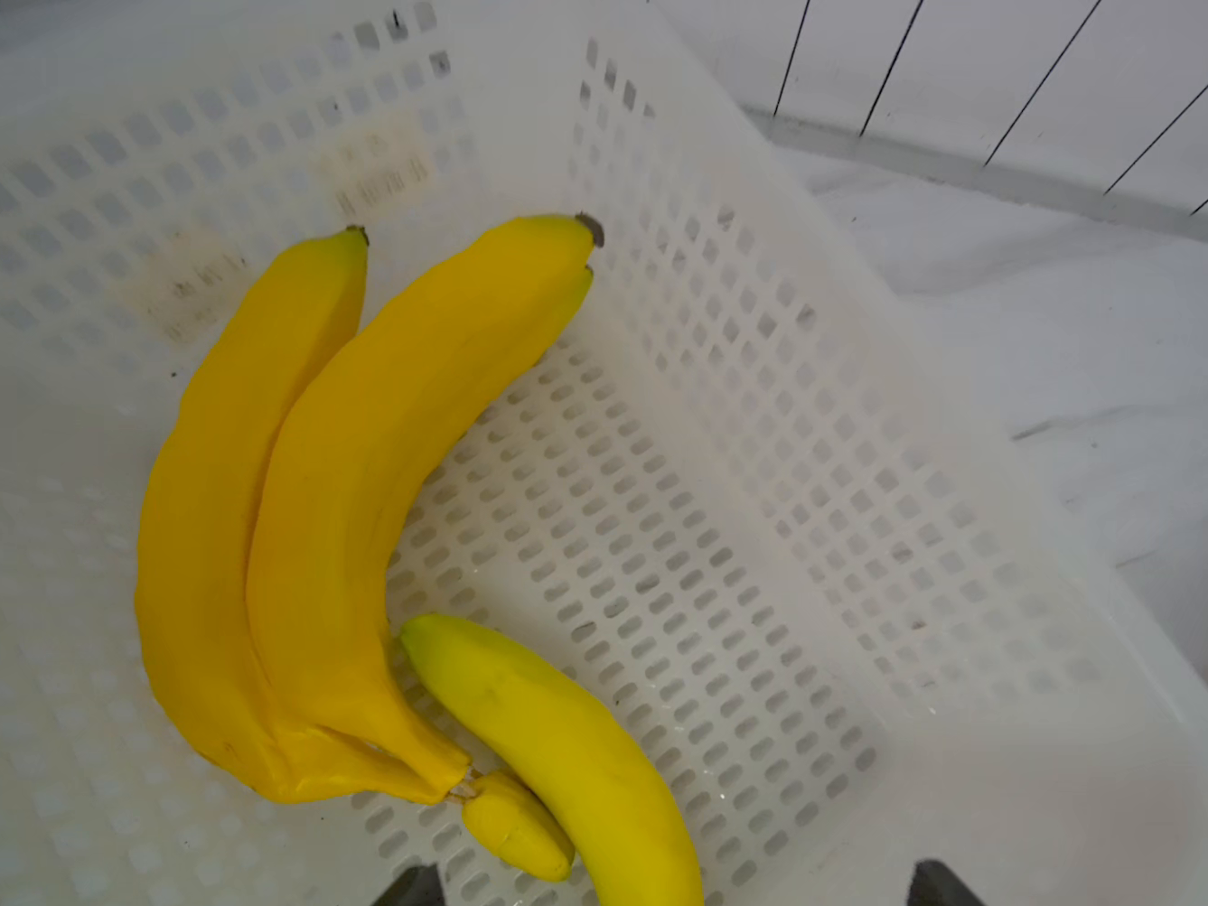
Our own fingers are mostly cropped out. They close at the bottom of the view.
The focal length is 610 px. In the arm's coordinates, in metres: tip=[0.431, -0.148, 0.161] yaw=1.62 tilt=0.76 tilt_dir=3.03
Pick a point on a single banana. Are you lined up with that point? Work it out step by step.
Single banana: at (584, 789)
Going straight down, the gripper lands at: (604, 810)
Gap right in the picture ~ -0.006 m
Gap up in the picture ~ 0.005 m
Picture right, in the arm's axes = (cos(yaw), sin(yaw)) = (cos(1.62), sin(1.62)) = (-0.049, 0.999)
Picture up, in the arm's axes = (-sin(yaw), cos(yaw)) = (-0.999, -0.049)
Move = gap right * picture right + gap up * picture up = -0.006 * (-0.049, 0.999) + 0.005 * (-0.999, -0.049) = (-0.005, -0.006) m
Target = tip + move = (0.431, -0.148) + (-0.005, -0.006) = (0.426, -0.154) m
Length of the move = sqrt((-0.005)**2 + (-0.006)**2) = 0.008 m
Lined up (within 0.02 m)? 0.008 < 0.02, so yes
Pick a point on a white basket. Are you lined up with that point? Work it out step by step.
White basket: at (978, 526)
Going straight down, the gripper lands at: (604, 810)
Gap right in the picture ~ 0.102 m
Gap up in the picture ~ 0.074 m
Picture right, in the arm's axes = (cos(yaw), sin(yaw)) = (cos(1.62), sin(1.62)) = (-0.049, 0.999)
Picture up, in the arm's axes = (-sin(yaw), cos(yaw)) = (-0.999, -0.049)
Move = gap right * picture right + gap up * picture up = 0.102 * (-0.049, 0.999) + 0.074 * (-0.999, -0.049) = (-0.079, 0.098) m
Target = tip + move = (0.431, -0.148) + (-0.079, 0.098) = (0.352, -0.050) m
Length of the move = sqrt((-0.079)**2 + 0.098**2) = 0.126 m
Lined up (within 0.02 m)? 0.126 >= 0.02, so no
